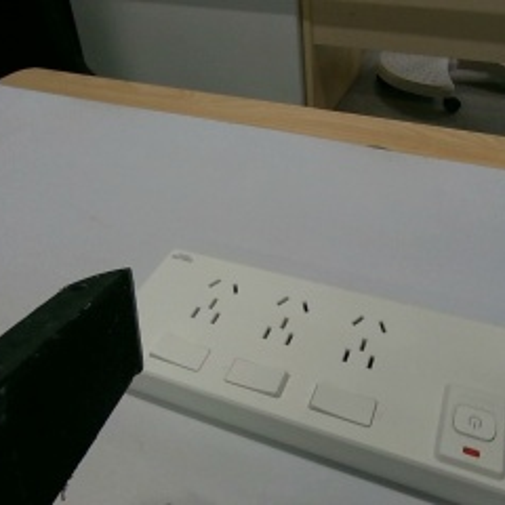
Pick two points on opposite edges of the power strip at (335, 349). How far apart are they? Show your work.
Physical size ≈ 8.7 cm
Endpoints: (310, 453), (350, 292)
Size in pixels = √((350 - 310)² + (453 - 292)²) = 166 px
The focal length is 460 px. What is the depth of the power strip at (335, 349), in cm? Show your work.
Depth = focal length · physical size / size in pixels = 460 · 8.7 / 166 = 24.1 cm
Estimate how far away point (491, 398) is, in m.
0.208
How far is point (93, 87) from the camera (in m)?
0.590
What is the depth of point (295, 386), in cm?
21.8
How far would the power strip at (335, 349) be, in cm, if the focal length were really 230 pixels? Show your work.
Depth = focal length · physical size / size in pixels = 230 · 8.7 / 166 = 12.1 cm
